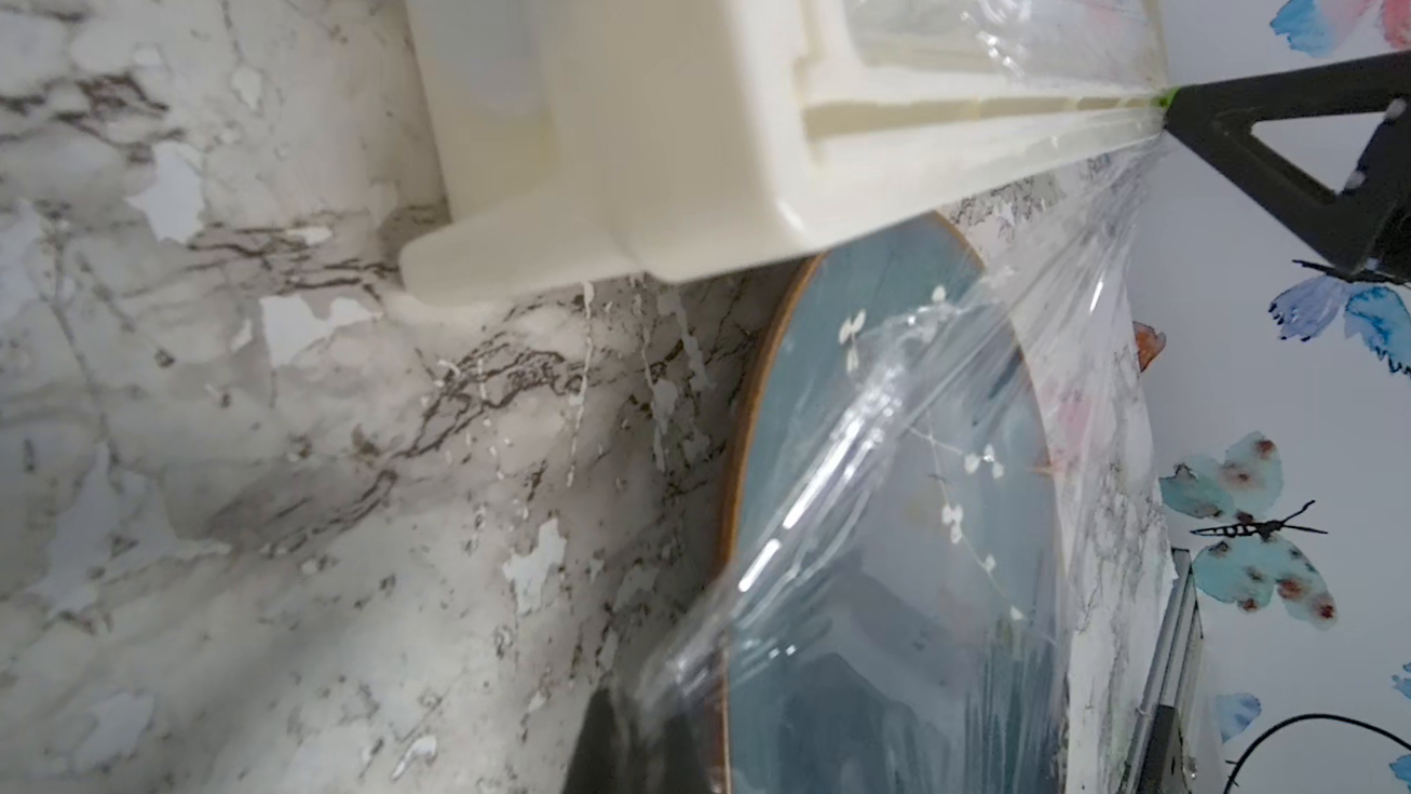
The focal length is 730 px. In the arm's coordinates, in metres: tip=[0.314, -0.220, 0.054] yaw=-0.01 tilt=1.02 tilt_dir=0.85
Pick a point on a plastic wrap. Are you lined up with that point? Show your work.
Plastic wrap: at (842, 716)
Going straight down, the gripper lands at: (443, 665)
Offset right in the image ≈ 0.109 m
Offset up in the image ≈ -0.026 m
Image right, in the arm's axes = (cos(yaw), sin(yaw)) = (cos(-0.01), sin(-0.01)) = (1.000, -0.010)
Image up, in the arm's axes = (-sin(yaw), cos(yaw)) = (0.010, 1.000)
Move = offset right × image right + offset up × image up = 0.109 × (1.000, -0.010) + (-0.026) × (0.010, 1.000) = (0.109, -0.027) m
Target = tip + move = (0.314, -0.220) + (0.109, -0.027) = (0.423, -0.247) m
Distance to move = √(0.109² + (-0.027)²) = 0.112 m
Lined up (within 0.02 m)? 0.112 ≥ 0.02, so no
